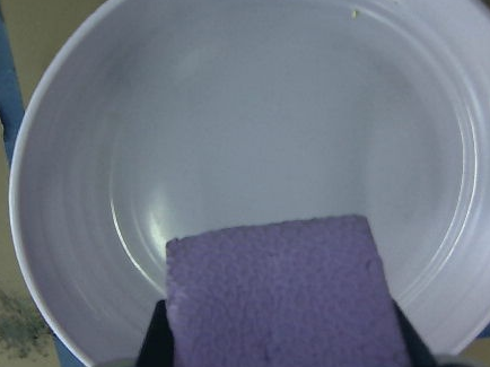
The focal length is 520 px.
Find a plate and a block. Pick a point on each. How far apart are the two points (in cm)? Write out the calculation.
Plate: at (297, 93), depth ≈ 20.1 cm
Block: at (280, 308), depth ≈ 12.2 cm
Difference across the image ≈ 5.8 cm
Depth difference = 20.1 − 12.2 = 7.9 cm
Total distance = √(difference across the image² + depth difference²) = √(5.8² + 7.9²) = 9.8 cm
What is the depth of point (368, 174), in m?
0.215
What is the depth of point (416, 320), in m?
0.229
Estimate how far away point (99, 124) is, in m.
0.192
